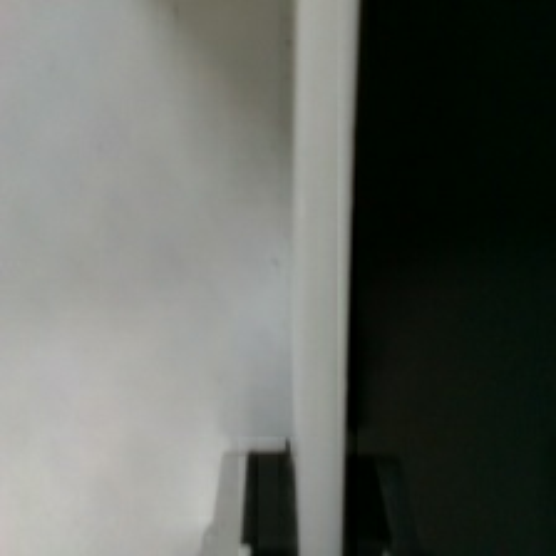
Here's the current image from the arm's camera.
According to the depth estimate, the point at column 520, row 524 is 10 cm from the camera.
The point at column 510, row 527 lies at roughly 10 cm from the camera.
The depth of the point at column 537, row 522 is 10 cm.
